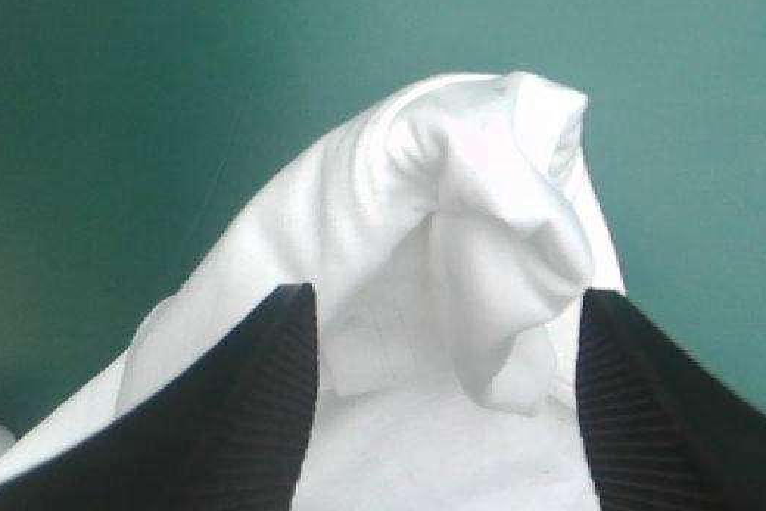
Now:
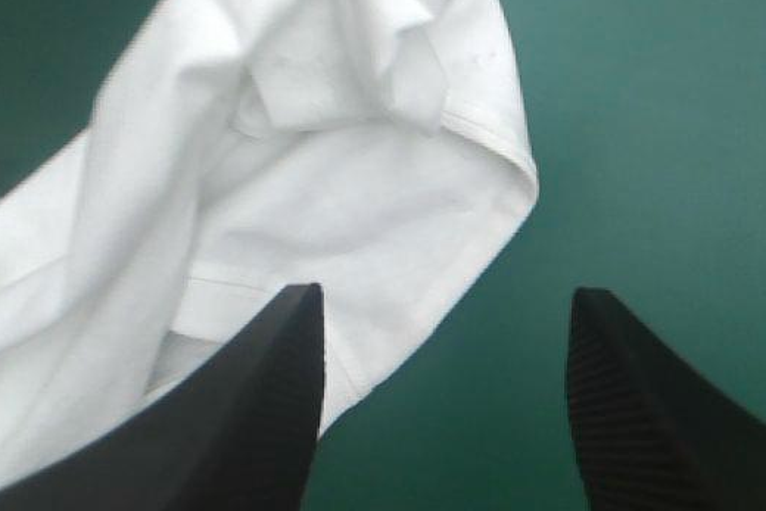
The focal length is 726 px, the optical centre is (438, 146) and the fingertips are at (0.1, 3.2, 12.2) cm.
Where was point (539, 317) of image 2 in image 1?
out of view
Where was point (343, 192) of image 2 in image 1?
[414, 457]
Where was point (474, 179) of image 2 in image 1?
[573, 445]
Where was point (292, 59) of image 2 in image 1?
[366, 317]
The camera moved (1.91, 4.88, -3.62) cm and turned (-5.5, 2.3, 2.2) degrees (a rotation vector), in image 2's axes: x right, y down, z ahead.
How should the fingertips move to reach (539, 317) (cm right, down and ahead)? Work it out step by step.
Same point in image 1: out of view, so can't triangulate
Estimated depth ≈ 24.8 cm
Right of the camera = (x - centre x) · depth / focal length = (539 - 438) · 24.8 / 726 = 3.5 cm
Down from the camera = (y - centre y) · depth / focal length = (317 - 146) · 24.8 / 726 = 5.8 cm
Offset = (right, down, depth) - fingertips = (3.5, 5.8, 24.8) - (0.1, 3.2, 12.2) = (3.4, 2.6, 12.6) cm
Between the fingers? no
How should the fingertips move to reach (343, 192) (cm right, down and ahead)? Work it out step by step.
Same point in image 1: (414, 457)
Lens distortion: small
Corrected for the turn = (414, 457) rotated by (5.5, -2.3, -2.2) degrees = (396, 379)
Disparity in y = 379 - 192 = 187 px
Pixels from centre = 379 - 146 = 233 px
Depth = (focal length · move down - pixels from centre · move ahead) / disparity = (726 · 4.88 - 233 · (-3.62)) / 187 = (3542.88 - (-843.46)) / 187 = 4386.34 / 187 = 23.5 cm
Right of the camera = (x - centre x) · depth / focal length = (343 - 438) · 23.5 / 726 = -3.1 cm
Down from the camera = (y - centre y) · depth / focal length = (192 - 146) · 23.5 / 726 = 1.5 cm
Offset = (right, down, depth) - fingertips = (-3.1, 1.5, 23.5) - (0.1, 3.2, 12.2) = (-3.2, -1.7, 11.3) cm
Between the fingers? no
